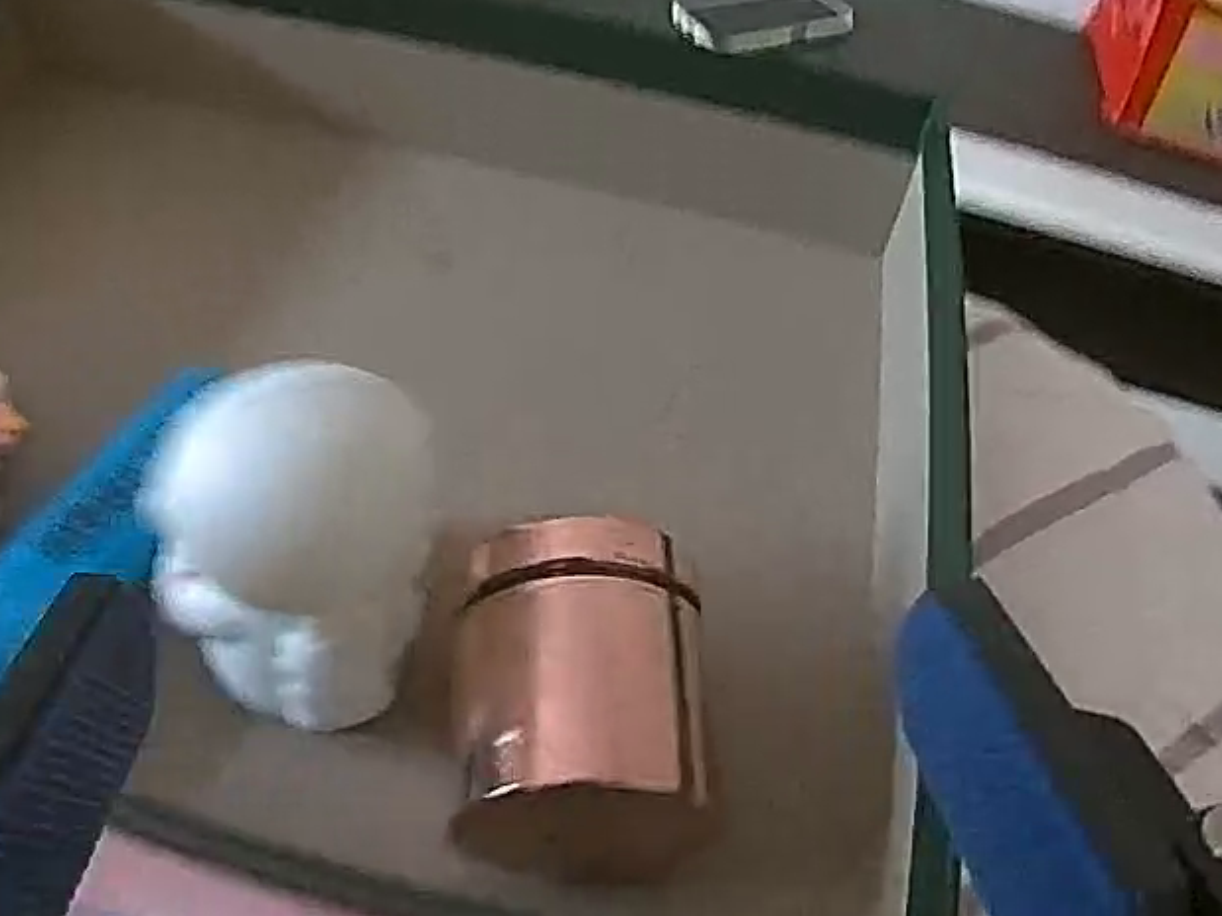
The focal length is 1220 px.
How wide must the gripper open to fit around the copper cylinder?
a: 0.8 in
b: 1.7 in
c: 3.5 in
b
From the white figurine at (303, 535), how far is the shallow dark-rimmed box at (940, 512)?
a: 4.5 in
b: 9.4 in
a
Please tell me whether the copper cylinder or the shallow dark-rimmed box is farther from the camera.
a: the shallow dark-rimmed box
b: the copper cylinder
a
